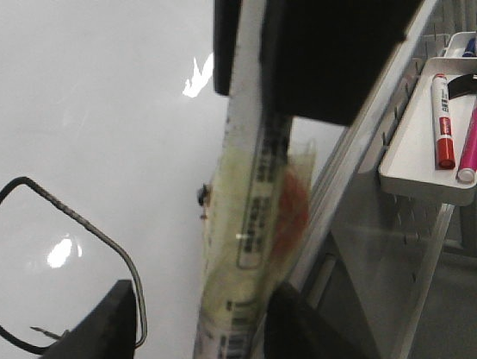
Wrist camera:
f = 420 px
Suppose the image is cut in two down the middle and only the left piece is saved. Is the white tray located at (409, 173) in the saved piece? No.
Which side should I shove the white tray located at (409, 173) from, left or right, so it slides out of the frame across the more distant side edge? Right.
